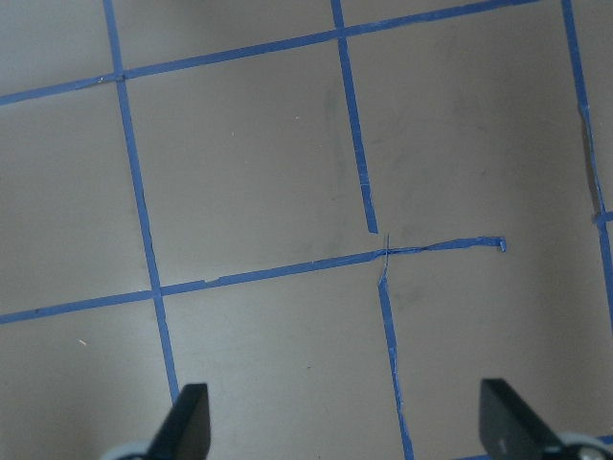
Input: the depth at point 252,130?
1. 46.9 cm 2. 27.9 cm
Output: 1. 46.9 cm
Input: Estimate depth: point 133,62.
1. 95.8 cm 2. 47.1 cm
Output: 2. 47.1 cm
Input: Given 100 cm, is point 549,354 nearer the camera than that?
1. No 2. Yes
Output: 2. Yes
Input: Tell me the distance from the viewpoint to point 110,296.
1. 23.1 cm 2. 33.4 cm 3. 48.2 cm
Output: 3. 48.2 cm
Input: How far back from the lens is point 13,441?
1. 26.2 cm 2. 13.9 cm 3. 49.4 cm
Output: 3. 49.4 cm
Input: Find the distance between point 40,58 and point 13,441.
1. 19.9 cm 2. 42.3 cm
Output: 2. 42.3 cm
